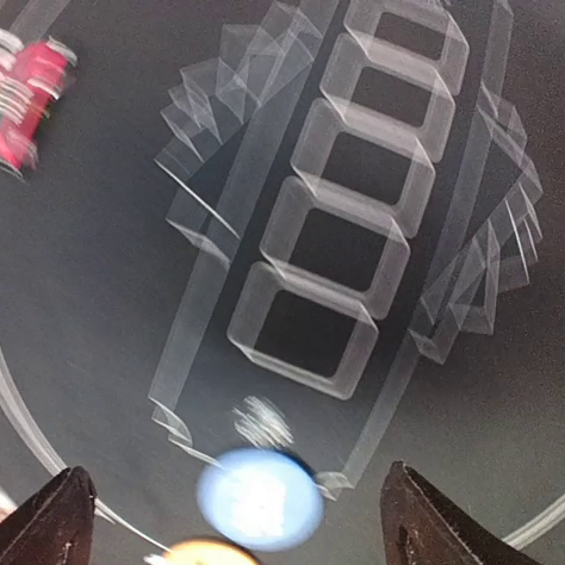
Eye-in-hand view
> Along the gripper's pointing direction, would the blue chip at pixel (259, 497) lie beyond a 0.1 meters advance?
no
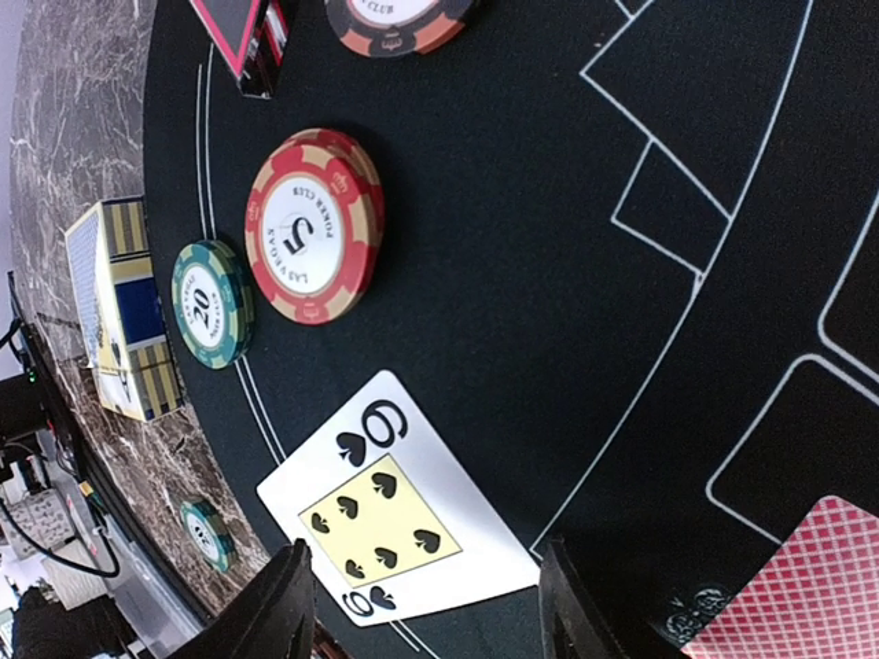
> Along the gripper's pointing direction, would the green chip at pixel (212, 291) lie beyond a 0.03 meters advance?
yes
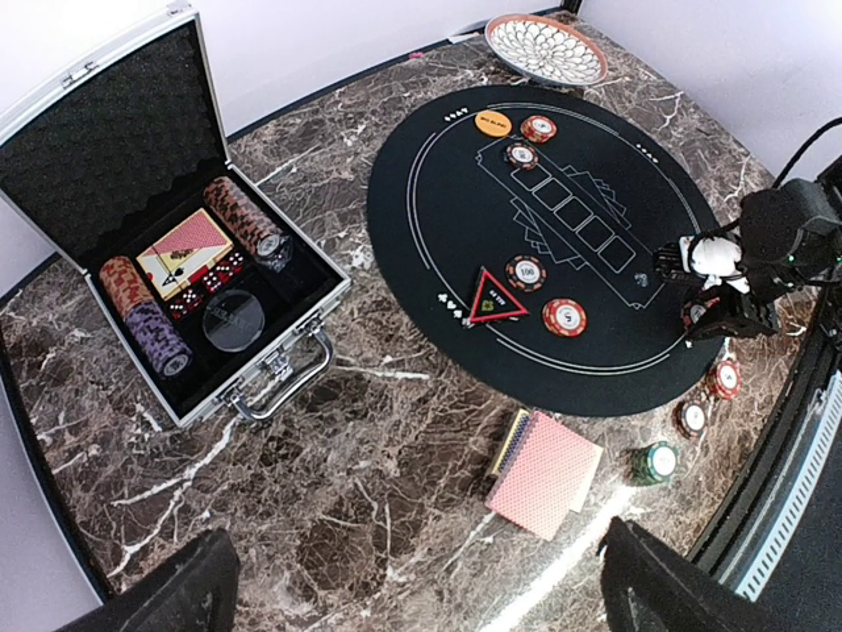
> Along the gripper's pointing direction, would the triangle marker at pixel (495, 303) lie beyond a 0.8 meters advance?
no
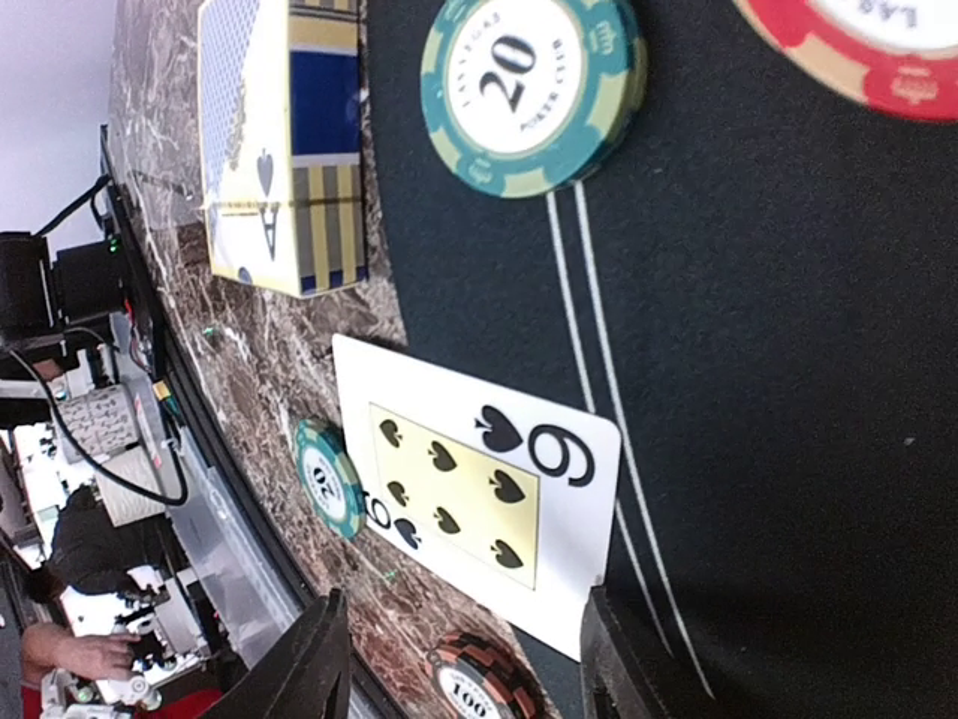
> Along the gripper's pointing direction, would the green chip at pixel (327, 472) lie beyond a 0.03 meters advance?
yes
